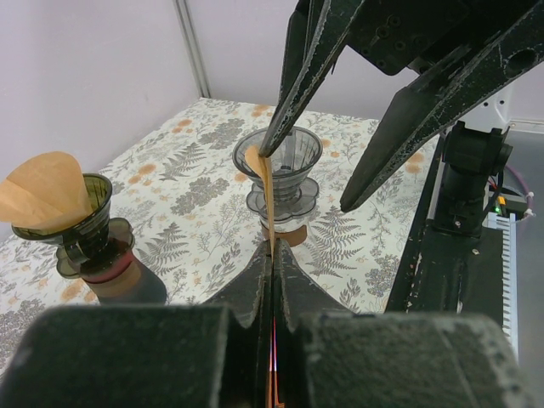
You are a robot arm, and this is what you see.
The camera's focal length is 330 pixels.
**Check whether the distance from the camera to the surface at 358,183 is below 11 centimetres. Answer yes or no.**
no

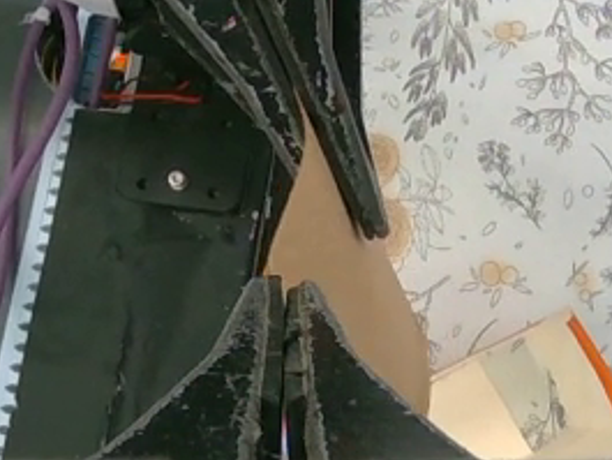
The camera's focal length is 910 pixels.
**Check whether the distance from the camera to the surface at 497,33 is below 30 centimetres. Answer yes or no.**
no

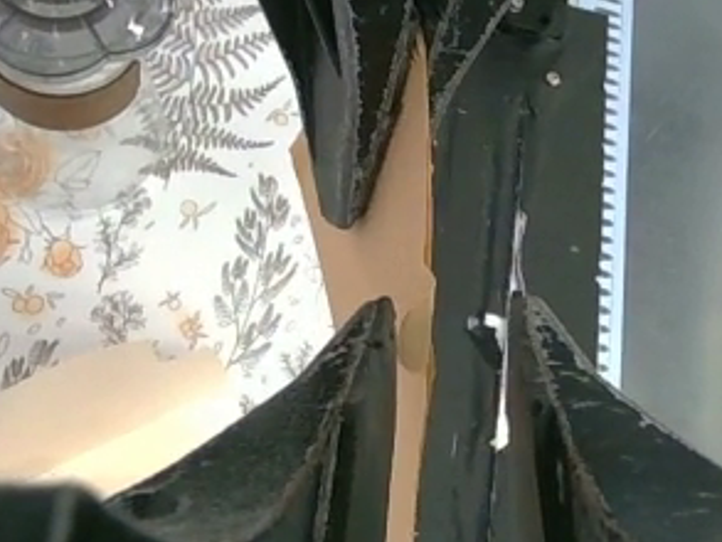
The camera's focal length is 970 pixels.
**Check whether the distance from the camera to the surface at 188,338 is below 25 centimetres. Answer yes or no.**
no

